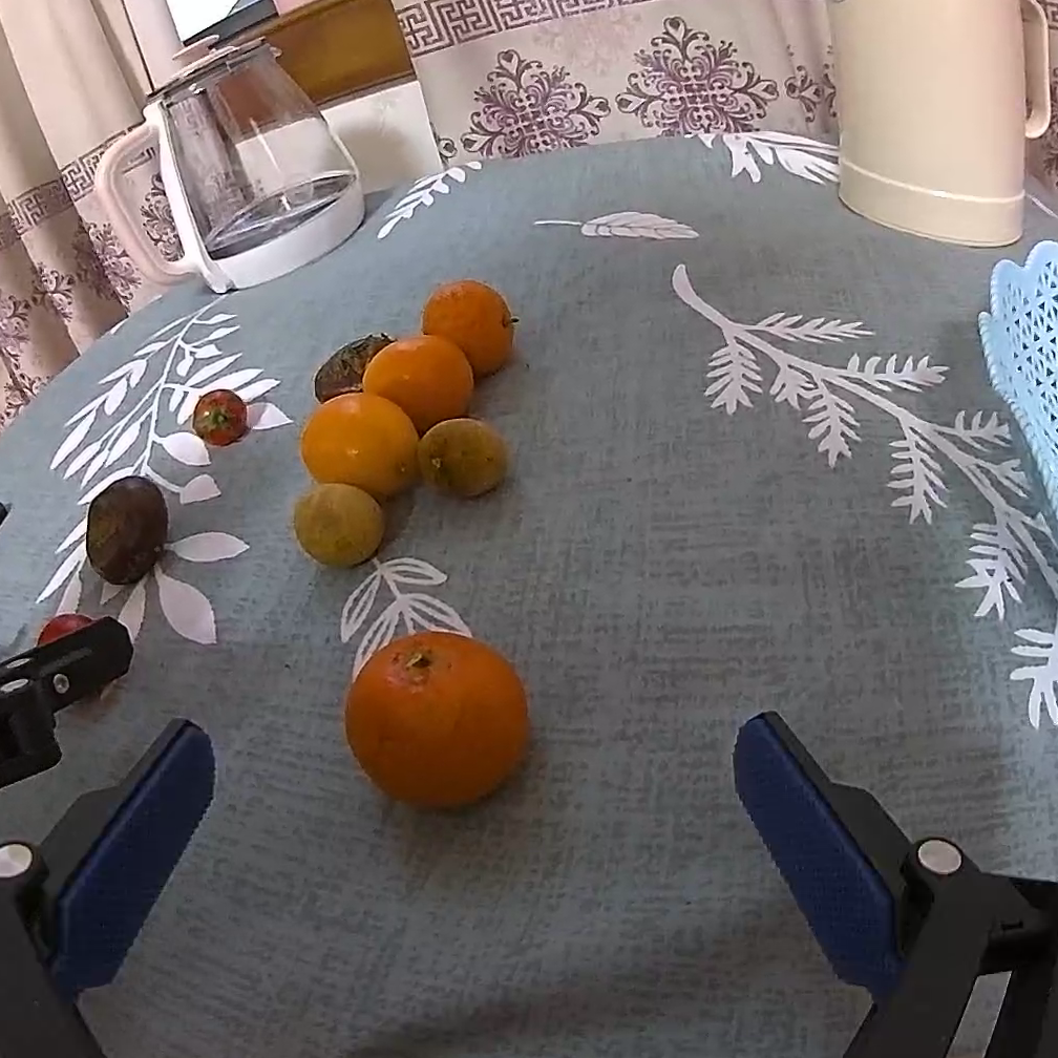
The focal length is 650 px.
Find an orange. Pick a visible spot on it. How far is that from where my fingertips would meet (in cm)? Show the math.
Where the fingertips would meet: at (477, 714), depth: about 12.9 cm
Orange: at (434, 714), depth: about 12.4 cm
Forward = object depth - fingertip depth = 12.4 - 12.9 = -0.5 cm
Right of the fingertips: about -0.9 cm
Down from the fingertips: about -0.1 cm
Distance = sqrt(forward^2 + right^2 + down^2) = sqrt((-0.5)^2 + (-0.9)^2 + (-0.1)^2) = 1.0 cm
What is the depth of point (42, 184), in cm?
60.0
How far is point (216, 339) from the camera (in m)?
0.384
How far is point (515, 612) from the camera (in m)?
0.171
